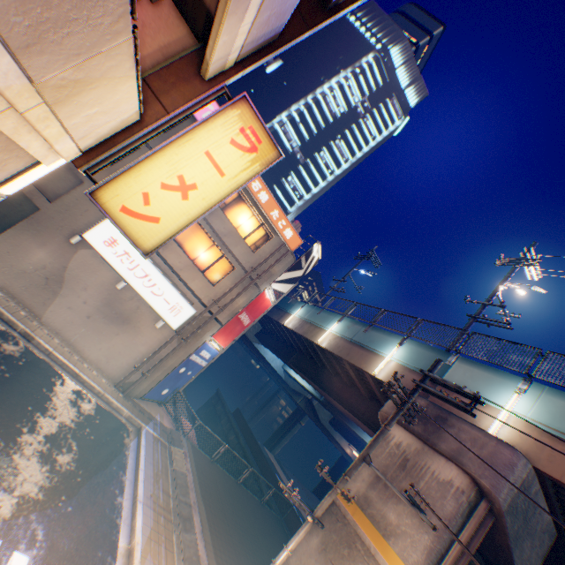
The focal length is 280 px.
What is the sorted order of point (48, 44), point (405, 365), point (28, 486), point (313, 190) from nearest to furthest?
point (48, 44) → point (28, 486) → point (405, 365) → point (313, 190)

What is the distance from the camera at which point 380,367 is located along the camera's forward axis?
526 inches

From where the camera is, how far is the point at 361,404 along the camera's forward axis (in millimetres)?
16609

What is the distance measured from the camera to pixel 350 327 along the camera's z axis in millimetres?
17141

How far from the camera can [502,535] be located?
7672 millimetres

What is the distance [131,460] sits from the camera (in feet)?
35.9

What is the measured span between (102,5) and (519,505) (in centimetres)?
1260

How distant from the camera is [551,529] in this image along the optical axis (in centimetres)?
860

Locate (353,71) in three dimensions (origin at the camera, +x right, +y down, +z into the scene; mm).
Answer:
(12547, -37328, 49875)

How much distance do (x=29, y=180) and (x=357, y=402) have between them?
57.2ft

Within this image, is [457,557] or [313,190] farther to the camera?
[313,190]

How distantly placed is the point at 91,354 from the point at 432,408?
48.8 feet

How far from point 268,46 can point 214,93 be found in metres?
1.52

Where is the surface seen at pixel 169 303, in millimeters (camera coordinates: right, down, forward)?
(-5860, 1072, 14594)

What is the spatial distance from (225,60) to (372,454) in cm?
1158

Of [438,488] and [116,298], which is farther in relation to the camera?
[116,298]

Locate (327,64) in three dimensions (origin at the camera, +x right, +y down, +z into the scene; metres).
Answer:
(7.68, -36.76, 47.72)

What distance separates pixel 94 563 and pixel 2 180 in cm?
865

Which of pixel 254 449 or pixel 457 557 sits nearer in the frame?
pixel 457 557

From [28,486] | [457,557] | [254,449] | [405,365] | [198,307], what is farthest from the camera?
[254,449]

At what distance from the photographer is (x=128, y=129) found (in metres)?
4.70

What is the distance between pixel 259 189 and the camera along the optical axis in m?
16.0

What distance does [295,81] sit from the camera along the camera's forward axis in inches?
1796
